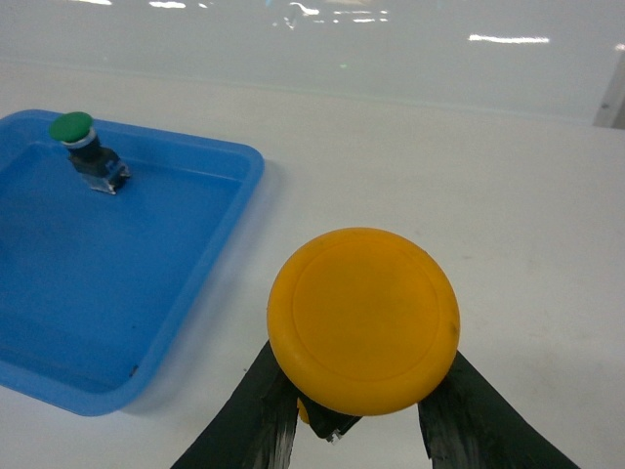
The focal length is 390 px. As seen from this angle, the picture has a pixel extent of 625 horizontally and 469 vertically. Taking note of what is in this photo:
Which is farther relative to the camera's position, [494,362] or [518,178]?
[518,178]

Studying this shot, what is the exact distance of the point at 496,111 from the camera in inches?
17.85

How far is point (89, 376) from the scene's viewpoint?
28.7cm

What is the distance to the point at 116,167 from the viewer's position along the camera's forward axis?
383 millimetres

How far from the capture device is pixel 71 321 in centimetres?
31.3

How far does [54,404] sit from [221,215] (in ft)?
0.636

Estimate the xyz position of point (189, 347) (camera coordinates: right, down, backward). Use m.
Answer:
(-0.097, 0.080, -0.295)

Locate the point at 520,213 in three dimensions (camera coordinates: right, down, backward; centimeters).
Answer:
(18.6, -2.6, -35.8)

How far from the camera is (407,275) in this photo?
7.7 centimetres

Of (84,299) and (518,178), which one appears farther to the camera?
(518,178)

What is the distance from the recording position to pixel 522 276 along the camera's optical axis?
320 mm

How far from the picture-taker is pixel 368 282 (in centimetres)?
7.6

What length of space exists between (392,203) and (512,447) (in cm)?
32.0

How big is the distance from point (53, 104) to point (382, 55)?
42.3cm

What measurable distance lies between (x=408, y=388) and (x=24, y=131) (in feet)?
1.749

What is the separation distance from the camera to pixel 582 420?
10.02 inches

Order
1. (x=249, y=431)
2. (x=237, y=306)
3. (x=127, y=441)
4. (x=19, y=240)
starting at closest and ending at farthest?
(x=249, y=431) < (x=127, y=441) < (x=237, y=306) < (x=19, y=240)
